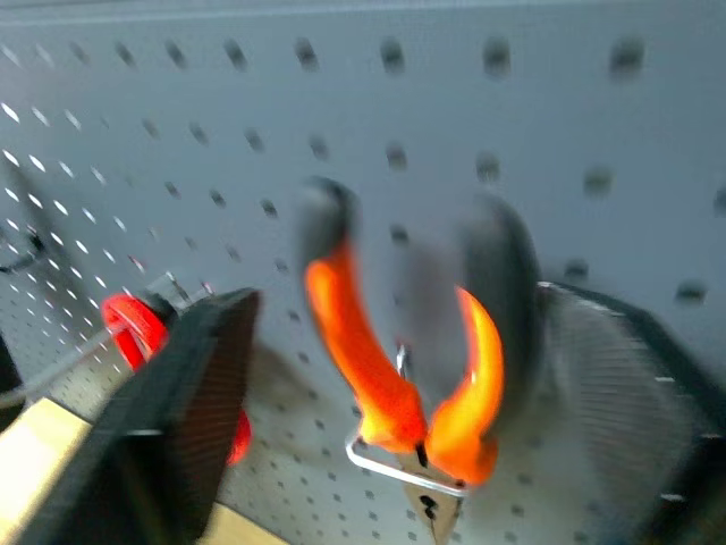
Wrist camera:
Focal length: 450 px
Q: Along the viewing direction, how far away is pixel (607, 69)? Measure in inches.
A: It's about 3.4 inches away.
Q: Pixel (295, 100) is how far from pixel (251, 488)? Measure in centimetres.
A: Best guess: 27.8 centimetres.
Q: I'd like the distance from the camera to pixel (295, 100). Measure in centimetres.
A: 12.0 centimetres from the camera.
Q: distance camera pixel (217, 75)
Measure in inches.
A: The camera is 5.0 inches from pixel (217, 75).
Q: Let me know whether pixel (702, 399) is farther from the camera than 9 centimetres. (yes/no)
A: No
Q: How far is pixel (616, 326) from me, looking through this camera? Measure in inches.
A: About 2.9 inches from the camera.
